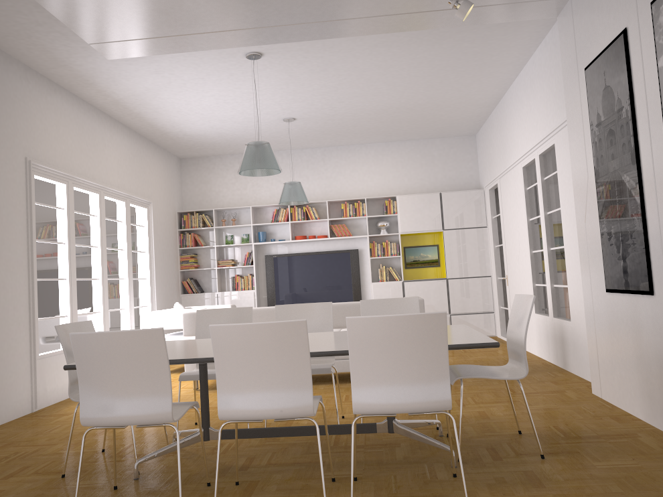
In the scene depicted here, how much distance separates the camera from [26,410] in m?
5.71

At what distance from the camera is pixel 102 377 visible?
294 cm

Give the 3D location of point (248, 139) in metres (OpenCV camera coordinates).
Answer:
(-1.37, -1.80, 9.77)

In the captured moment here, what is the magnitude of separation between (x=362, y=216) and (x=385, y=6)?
5.59 meters

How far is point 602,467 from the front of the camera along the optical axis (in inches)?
128

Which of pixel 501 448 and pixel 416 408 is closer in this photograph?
pixel 416 408

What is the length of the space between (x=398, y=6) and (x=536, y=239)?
3.62 metres

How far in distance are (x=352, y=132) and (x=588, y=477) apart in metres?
7.36

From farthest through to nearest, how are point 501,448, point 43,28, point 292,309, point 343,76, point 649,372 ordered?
1. point 343,76
2. point 43,28
3. point 292,309
4. point 649,372
5. point 501,448

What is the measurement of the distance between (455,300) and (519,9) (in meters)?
5.75

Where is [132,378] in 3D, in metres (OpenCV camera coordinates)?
(-0.98, 0.64, 2.92)

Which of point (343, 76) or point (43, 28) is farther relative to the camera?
point (343, 76)

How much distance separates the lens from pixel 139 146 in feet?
29.3

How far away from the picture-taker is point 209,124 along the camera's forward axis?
28.7 feet

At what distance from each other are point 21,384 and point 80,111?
130 inches

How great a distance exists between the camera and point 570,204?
5799 millimetres

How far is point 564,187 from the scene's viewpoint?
5940 millimetres

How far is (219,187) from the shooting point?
1081 cm

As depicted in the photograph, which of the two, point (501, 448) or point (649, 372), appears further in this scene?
point (649, 372)

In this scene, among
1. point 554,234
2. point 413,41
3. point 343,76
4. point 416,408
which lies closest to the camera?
point 416,408

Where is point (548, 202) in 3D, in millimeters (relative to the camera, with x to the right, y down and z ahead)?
(2435, -515, 6664)

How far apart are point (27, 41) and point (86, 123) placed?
6.08 feet

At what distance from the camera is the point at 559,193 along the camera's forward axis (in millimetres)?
6123
